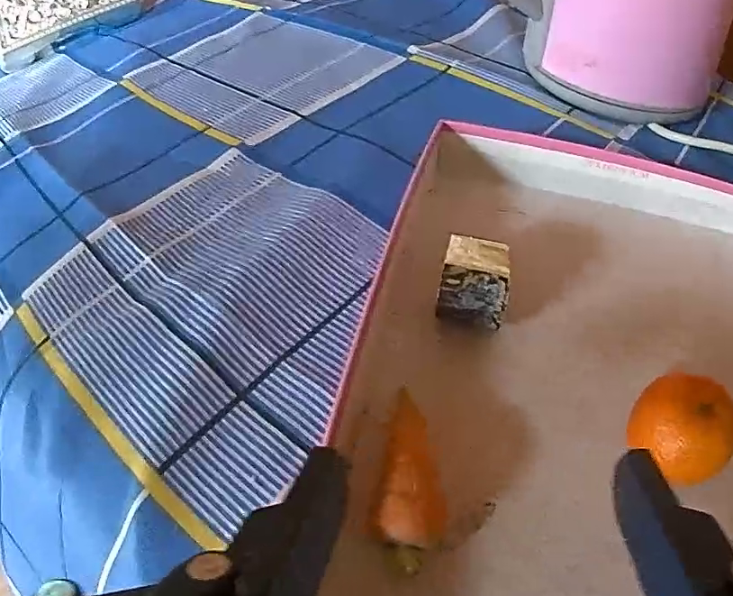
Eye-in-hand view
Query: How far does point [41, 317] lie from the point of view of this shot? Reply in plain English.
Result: Judging by eye, point [41, 317] is 22.6cm from the camera.
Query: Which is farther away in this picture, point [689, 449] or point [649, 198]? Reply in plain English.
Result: In terms of distance to the camera, between point [689, 449] and point [649, 198] the larger belongs to point [649, 198].
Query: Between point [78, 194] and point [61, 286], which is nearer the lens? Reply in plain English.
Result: Point [61, 286] and point [78, 194] differ in depth, and the closer of them is point [61, 286].
